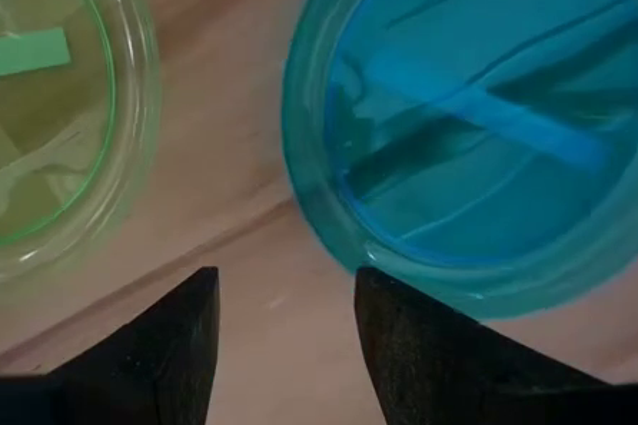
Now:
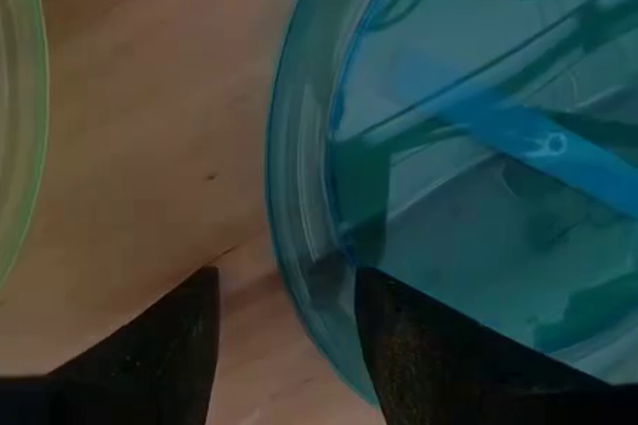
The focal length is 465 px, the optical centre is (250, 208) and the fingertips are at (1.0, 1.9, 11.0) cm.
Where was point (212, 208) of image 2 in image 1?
[252, 156]
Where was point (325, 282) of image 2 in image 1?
[326, 205]
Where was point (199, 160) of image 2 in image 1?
[245, 126]
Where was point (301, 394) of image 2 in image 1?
[312, 281]
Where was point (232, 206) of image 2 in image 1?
[264, 154]
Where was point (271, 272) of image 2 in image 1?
[290, 198]
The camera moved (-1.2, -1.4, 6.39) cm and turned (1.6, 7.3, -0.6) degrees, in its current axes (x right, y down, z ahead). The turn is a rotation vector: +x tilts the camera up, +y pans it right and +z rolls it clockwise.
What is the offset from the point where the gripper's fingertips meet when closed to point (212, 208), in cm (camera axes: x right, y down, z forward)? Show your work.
Match in image 1: (252, 156)
Lens distortion: small
Corrected for the turn = (252, 156) rotated by (-1.6, -7.3, 0.6) degrees = (193, 168)
Parallax in y = 168 - 208 = -40 px
Pixels from centre = 168 - 208 = -40 px
Depth = (focal length * move down - pixels from centre * move ahead) / parallax = (465 * (-1.4) - (-40) * 6.39) / (-40) = (-651 - (-255.6)) / (-40) = -395.4 / (-40) = 9.9 cm
Right of the camera = (x - centre x) * depth / focal length = (212 - 250) * 9.9 / 465 = -0.8 cm
Down from the camera = (y - centre y) * depth / focal length = (208 - 208) * 9.9 / 465 = 0.0 cm
Offset = (right, down, depth) - fingertips = (-0.8, 0.0, 9.9) - (1.0, 1.9, 11.0) = (-1.8, -1.9, -1.1) cm
Between the fingers? no
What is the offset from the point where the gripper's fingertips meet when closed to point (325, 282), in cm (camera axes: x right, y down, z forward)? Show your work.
Match in image 1: (326, 205)
Lens distortion: small
Corrected for the turn = (326, 205) rotated by (-1.6, -7.3, 0.6) degrees = (266, 218)
Parallax in y = 218 - 282 = -64 px
Pixels from centre = 218 - 208 = 10 px
Depth = (focal length * move down - pixels from centre * move ahead) / parallax = (465 * (-1.4) - 10 * 6.39) / (-64) = (-651 - 63.9) / (-64) = -714.9 / (-64) = 11.2 cm
Right of the camera = (x - centre x) * depth / focal length = (325 - 250) * 11.2 / 465 = 1.8 cm
Down from the camera = (y - centre y) * depth / focal length = (282 - 208) * 11.2 / 465 = 1.8 cm
Offset = (right, down, depth) - fingertips = (1.8, 1.8, 11.2) - (1.0, 1.9, 11.0) = (0.8, -0.1, 0.2) cm
Between the fingers? yes
